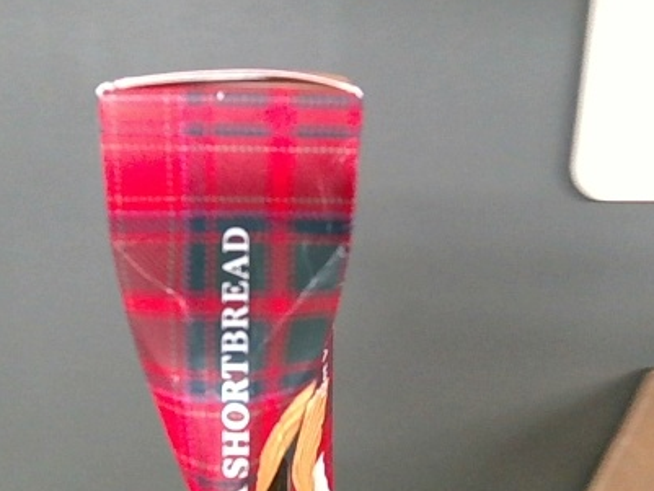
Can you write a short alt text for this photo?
A red tartan shortbread package against a plain grey background.

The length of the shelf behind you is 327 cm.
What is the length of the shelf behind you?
The shelf behind me is 327 cm long.

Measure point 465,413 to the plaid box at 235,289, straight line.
The real-world distance between point 465,413 and the plaid box at 235,289 is approximately 58.4 centimetres.

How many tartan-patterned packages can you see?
Just one.

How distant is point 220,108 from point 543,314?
As the crow flies, point 543,314 to point 220,108 is 57.5 centimetres.

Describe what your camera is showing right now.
A red and dark green plaid package with the word SHORTBREAD in white letters is in front of a grey surface, with part of a white object at the upper right and a brown one at the lower right.

